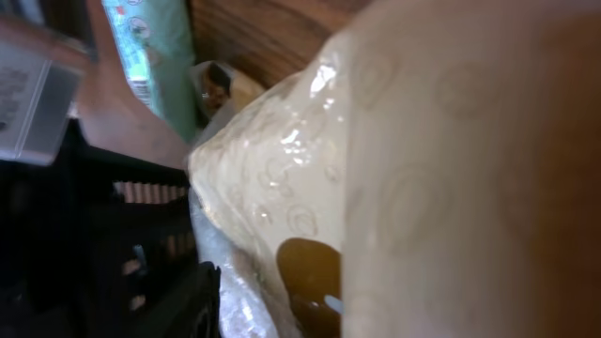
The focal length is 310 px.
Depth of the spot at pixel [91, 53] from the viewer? About 0.40 metres.
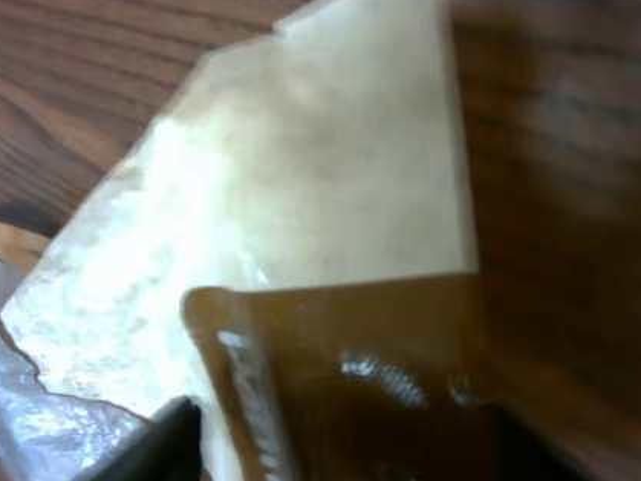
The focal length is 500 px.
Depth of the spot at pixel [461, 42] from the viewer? About 0.10 metres.
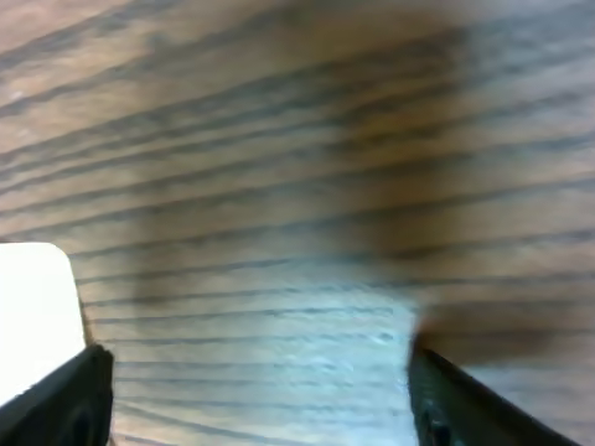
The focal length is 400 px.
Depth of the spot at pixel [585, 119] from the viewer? About 0.07 metres.
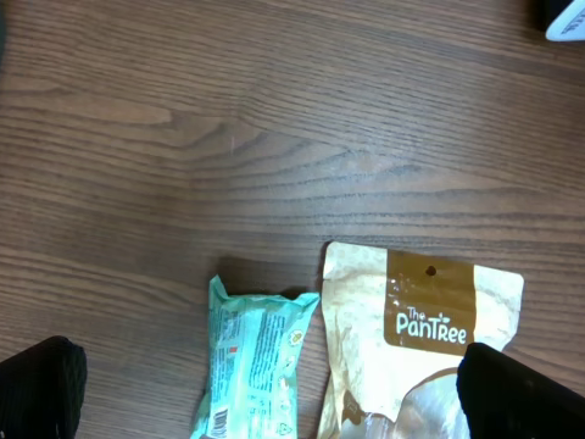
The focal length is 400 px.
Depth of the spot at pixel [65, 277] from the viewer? About 0.28 metres.
